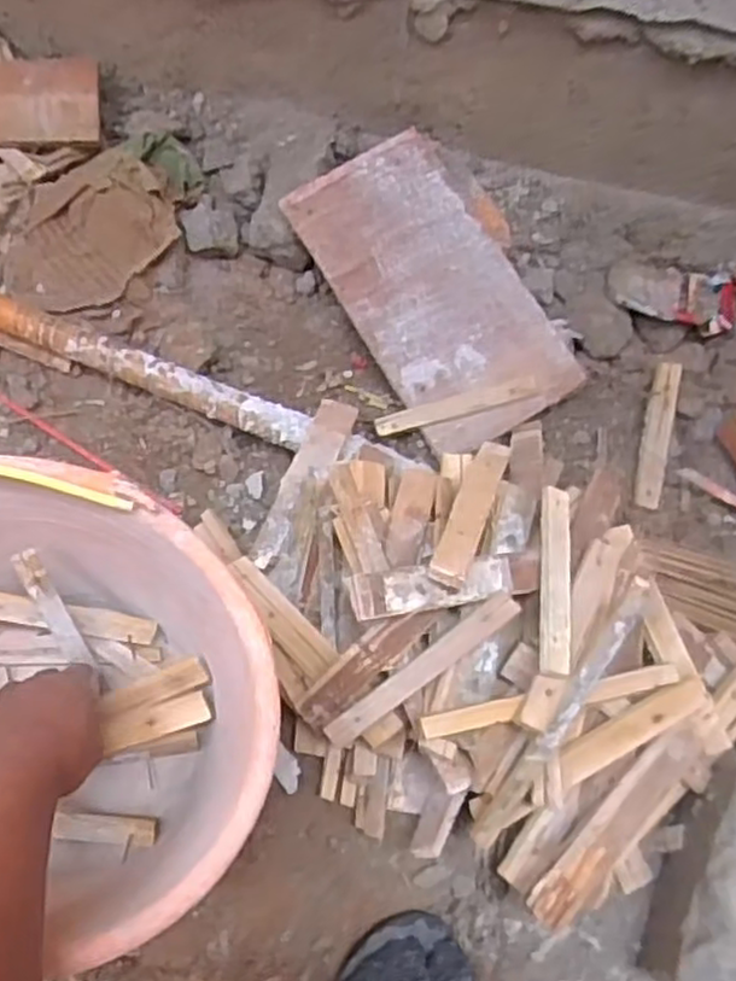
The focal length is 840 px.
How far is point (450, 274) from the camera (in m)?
0.80
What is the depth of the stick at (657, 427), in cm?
80.3
